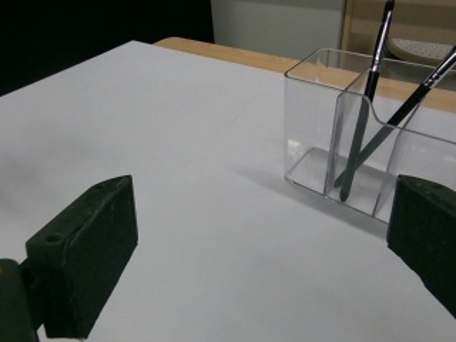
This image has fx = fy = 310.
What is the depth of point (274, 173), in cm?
29.2
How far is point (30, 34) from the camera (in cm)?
113.2
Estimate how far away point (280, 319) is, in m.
0.19
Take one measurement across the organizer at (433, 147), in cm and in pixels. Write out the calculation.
Actual size ~ 11.6 cm
Edge pixels: (375, 217), (402, 61)
Size in the image = sqrt((402 - 375)**2 + (217 - 61)**2) = 158 px
